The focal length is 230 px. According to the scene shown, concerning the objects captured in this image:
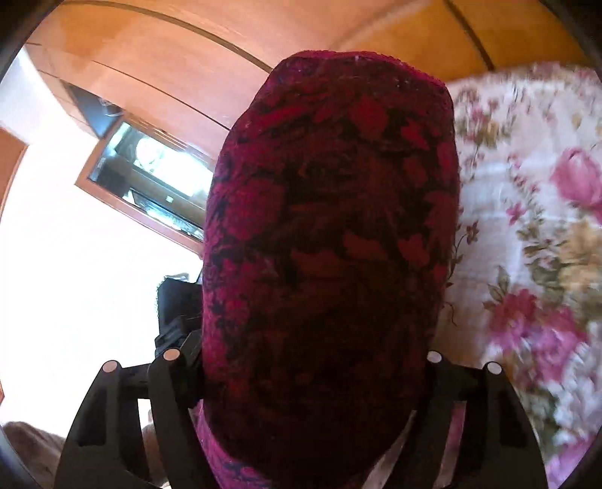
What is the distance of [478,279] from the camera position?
130 millimetres

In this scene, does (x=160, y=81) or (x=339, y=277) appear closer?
(x=339, y=277)

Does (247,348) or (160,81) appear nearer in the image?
(247,348)

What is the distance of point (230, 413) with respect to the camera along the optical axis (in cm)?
6.8

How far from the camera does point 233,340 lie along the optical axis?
0.070m

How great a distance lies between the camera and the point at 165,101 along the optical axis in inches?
24.23

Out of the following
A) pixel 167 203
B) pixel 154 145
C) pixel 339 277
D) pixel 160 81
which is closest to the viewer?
pixel 339 277

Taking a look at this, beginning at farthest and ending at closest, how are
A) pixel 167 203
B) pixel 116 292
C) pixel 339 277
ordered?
pixel 167 203, pixel 116 292, pixel 339 277

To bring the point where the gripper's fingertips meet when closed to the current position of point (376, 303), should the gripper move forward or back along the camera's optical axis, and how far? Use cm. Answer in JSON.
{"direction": "back", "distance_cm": 6.3}

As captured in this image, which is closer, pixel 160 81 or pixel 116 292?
pixel 160 81

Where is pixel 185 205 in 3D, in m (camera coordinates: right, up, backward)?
(-1.665, 0.674, -3.032)

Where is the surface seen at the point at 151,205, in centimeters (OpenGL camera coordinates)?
(-207.1, 65.1, -270.3)

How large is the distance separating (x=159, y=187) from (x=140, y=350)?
7.349ft

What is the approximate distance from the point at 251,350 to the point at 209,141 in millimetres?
1012

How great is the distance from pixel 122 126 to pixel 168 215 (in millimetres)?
1471

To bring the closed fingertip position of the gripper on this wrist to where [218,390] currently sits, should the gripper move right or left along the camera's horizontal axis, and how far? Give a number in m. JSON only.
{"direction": "left", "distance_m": 0.031}

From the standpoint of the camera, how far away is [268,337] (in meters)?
0.067

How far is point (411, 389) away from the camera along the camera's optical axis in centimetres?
6.7

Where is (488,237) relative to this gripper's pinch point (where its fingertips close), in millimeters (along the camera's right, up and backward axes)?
(142, 48, -5)

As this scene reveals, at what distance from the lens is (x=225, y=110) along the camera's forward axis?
602 millimetres

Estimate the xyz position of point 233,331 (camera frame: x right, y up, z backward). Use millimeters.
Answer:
(-21, -26, -70)

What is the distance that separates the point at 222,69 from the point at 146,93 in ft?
1.415

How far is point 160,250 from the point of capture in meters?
1.992

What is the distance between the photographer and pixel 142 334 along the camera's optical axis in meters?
1.761

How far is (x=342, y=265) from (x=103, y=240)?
2.357 meters

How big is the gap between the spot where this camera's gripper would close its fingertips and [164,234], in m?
2.264

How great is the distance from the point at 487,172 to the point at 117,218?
2437mm
